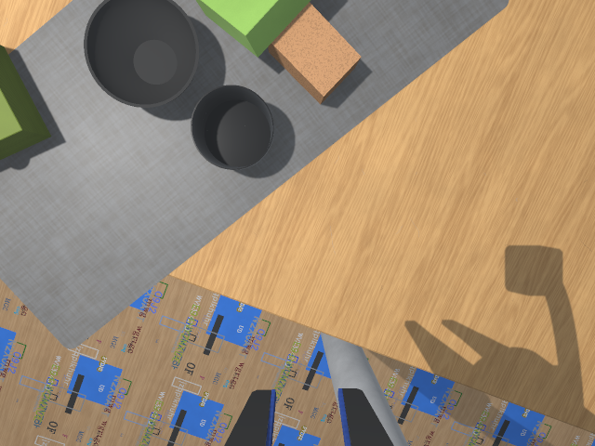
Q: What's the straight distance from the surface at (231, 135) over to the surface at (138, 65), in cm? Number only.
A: 10
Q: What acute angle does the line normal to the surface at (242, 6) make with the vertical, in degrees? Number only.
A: 24
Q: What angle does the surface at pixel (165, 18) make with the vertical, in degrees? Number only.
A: 43
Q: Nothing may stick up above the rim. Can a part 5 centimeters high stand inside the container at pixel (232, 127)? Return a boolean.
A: false
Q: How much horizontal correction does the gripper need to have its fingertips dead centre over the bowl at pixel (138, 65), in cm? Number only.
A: 23
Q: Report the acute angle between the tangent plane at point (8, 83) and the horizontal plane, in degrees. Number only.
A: 90
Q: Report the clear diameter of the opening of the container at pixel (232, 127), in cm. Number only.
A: 7
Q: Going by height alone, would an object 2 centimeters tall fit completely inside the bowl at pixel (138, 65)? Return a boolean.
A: true
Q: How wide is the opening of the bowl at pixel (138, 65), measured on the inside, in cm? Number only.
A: 9
